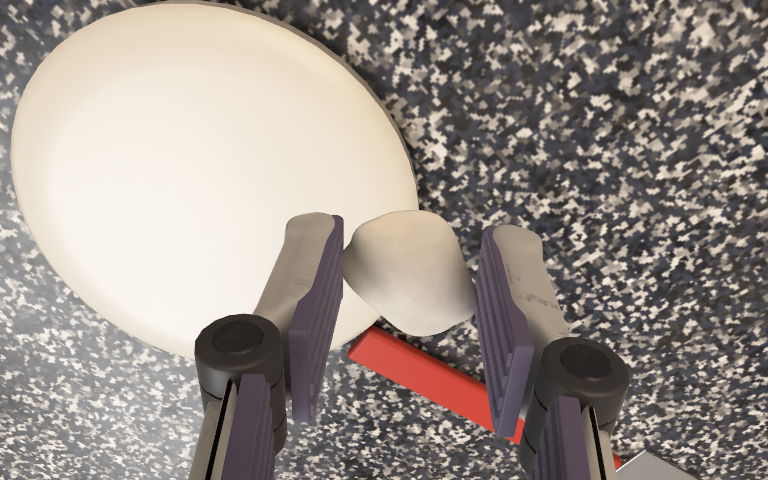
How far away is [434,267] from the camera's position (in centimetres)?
14.1

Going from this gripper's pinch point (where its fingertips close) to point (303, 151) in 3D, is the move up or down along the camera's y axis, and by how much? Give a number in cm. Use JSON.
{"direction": "up", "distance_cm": 5.2}

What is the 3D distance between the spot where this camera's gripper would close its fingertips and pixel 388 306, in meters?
0.013

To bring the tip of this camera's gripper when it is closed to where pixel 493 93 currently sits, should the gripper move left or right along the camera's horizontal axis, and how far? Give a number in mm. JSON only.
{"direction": "right", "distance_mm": 42}

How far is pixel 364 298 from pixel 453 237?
0.089 ft

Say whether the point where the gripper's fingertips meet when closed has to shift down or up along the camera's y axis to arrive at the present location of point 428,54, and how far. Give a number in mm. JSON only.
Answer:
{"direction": "up", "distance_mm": 92}

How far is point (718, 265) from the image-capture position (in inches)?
11.75

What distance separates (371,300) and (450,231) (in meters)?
0.026

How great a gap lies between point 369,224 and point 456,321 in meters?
0.035

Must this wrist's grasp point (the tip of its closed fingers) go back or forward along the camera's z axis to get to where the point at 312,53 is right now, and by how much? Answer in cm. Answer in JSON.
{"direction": "forward", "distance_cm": 10.8}

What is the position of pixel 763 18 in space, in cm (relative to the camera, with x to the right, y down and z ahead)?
(15.3, -8.9, 23.7)

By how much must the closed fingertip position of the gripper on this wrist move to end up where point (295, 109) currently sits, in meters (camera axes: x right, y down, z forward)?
(-0.044, -0.069, 0.116)

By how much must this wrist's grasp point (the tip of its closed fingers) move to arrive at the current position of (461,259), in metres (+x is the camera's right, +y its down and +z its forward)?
(0.013, -0.008, 0.008)

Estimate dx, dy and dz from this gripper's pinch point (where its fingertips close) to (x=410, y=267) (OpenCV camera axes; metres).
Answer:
(0.000, -0.006, 0.004)

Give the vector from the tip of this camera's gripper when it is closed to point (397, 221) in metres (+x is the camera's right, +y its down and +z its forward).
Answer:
(-0.003, -0.017, 0.003)

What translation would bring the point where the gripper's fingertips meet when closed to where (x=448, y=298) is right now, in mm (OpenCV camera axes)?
(10, 2, 8)

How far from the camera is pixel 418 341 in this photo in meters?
0.336

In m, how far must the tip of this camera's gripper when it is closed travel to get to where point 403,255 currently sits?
0.010

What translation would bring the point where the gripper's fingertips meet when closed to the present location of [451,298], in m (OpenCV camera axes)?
(0.011, 0.002, 0.009)

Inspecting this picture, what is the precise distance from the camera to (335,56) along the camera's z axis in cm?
25.1
